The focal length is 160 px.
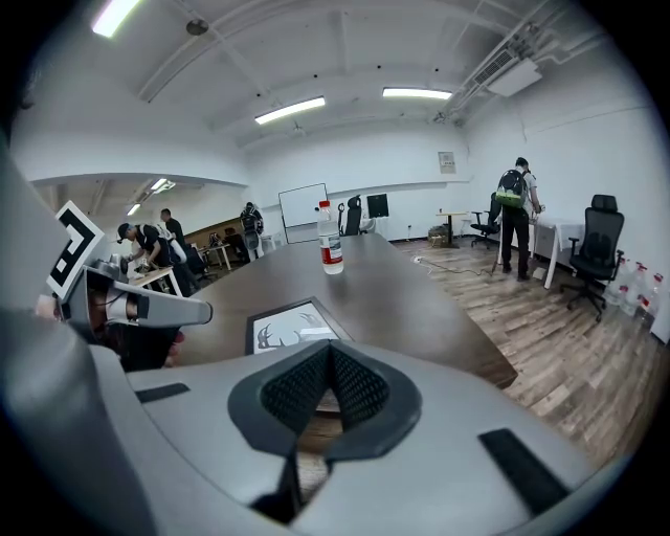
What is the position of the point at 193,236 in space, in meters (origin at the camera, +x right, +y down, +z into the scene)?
(-4.579, -0.908, 4.175)

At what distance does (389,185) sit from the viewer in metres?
3.39

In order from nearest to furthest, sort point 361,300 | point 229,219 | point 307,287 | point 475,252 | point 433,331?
point 433,331 → point 361,300 → point 307,287 → point 475,252 → point 229,219

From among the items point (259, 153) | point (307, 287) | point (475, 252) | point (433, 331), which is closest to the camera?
point (433, 331)

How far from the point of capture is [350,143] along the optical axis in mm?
3184

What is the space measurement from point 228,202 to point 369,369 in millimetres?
5018

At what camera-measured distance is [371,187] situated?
346.1cm

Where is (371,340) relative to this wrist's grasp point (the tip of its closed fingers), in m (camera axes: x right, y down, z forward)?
(0.064, 0.061, 0.109)

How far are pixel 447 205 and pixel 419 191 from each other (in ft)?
2.79

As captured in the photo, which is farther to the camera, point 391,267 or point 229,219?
point 229,219

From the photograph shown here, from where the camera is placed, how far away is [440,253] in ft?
8.89

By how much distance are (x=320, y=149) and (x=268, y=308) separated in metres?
4.10

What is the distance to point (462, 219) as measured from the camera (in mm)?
3258

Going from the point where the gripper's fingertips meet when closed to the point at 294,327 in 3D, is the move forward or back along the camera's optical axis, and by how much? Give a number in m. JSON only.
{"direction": "forward", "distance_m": 0.153}

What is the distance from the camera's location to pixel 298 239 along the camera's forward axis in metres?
4.03

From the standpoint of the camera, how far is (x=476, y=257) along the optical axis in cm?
221.8

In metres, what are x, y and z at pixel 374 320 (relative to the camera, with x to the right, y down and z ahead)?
(0.072, 0.098, 0.258)

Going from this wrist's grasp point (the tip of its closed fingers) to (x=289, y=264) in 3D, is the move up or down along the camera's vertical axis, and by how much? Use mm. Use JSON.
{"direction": "up", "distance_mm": 50}

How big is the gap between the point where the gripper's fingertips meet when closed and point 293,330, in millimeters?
166

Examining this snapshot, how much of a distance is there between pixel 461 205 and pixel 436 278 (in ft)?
9.55

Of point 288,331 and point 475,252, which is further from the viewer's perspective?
point 475,252

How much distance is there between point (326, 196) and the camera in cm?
358.0

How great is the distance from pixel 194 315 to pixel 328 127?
4.45 meters

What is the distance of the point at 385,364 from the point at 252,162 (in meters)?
4.95

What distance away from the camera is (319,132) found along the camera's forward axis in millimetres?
3171

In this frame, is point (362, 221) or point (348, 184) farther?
point (348, 184)

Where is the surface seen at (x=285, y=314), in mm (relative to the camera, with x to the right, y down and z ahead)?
(-94, 102, 300)
